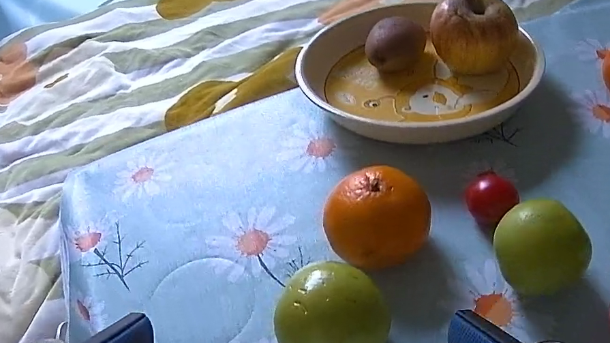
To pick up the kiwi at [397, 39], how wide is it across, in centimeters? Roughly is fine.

Around 5 cm.

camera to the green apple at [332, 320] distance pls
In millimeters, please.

Around 228 mm.

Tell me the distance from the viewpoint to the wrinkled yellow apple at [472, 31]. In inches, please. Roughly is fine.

Around 14 in.

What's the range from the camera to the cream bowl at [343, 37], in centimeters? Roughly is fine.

Around 45 cm.

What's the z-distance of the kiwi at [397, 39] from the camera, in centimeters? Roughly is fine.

Around 40 cm.

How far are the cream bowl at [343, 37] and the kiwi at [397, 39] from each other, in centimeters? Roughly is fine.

Around 7 cm.

